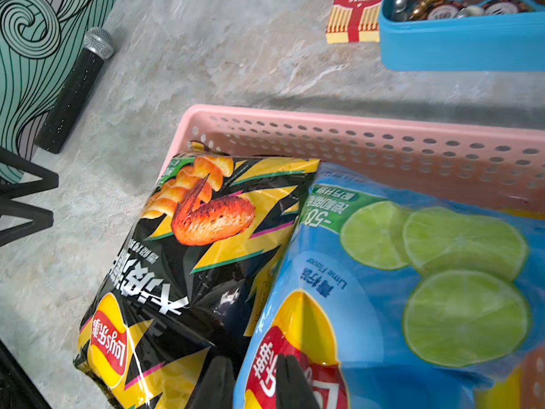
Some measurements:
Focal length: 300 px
The along-axis distance from the fingertips to the light blue bag at (415, 307) works out to 1.5 inches.
The side of the gripper that the light blue bag at (415, 307) is on is the right.
